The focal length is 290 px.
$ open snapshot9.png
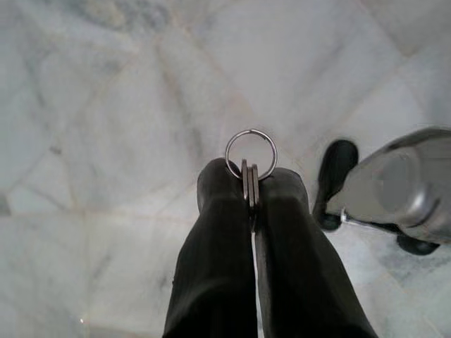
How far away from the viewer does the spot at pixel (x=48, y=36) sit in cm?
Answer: It's about 66.5 cm away.
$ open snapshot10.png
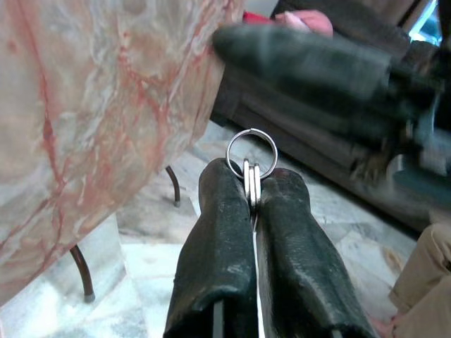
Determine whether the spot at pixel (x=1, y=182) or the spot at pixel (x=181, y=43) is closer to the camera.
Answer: It looks like the spot at pixel (x=1, y=182) is nearer.
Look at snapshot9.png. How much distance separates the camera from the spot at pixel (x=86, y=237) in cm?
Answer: 72.6 cm, roughly.
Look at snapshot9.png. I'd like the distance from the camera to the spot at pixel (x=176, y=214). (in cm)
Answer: Depth: 67.0 cm.
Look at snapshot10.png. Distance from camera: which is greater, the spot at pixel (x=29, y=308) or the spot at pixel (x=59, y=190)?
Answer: The more distant is the spot at pixel (x=29, y=308).
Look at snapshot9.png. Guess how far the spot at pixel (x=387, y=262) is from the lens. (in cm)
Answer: That's 60.4 cm.
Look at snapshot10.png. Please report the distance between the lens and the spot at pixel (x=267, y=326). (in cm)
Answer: 6.3 cm.
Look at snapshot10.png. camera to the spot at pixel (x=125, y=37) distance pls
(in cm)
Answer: Around 46.0 cm.
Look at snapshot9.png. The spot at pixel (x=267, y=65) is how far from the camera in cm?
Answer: The spot at pixel (x=267, y=65) sits about 59.9 cm away.
